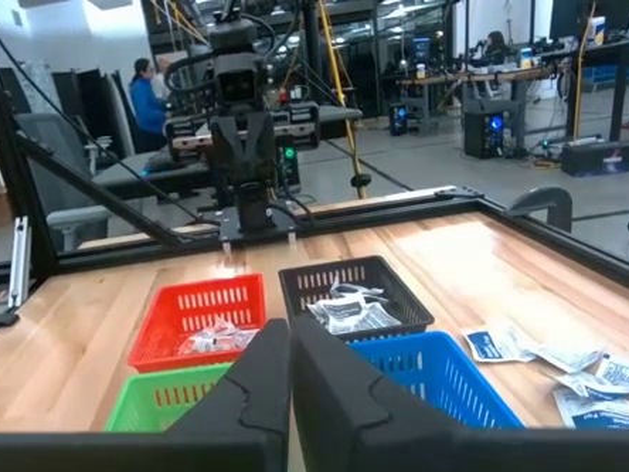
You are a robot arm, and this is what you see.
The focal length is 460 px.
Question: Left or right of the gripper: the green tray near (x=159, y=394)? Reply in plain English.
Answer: The green tray near (x=159, y=394)? left.

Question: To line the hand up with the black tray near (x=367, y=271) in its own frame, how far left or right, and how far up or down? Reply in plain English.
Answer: It's 11 cm to the right and 13 cm down in the gripper's frame.

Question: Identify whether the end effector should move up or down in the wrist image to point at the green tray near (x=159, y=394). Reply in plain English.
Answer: Down in the wrist-cam view.

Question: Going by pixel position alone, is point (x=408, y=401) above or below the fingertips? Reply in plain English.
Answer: In the camera image, point (x=408, y=401) is below the fingertips.

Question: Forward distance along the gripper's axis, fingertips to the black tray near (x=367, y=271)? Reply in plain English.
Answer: 36 cm from the fingertips.

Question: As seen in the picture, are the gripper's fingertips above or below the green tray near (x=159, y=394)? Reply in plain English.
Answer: In the picture, the gripper's fingertips are above the green tray near (x=159, y=394).

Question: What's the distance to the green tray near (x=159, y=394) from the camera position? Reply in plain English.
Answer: I'd estimate 34 cm.

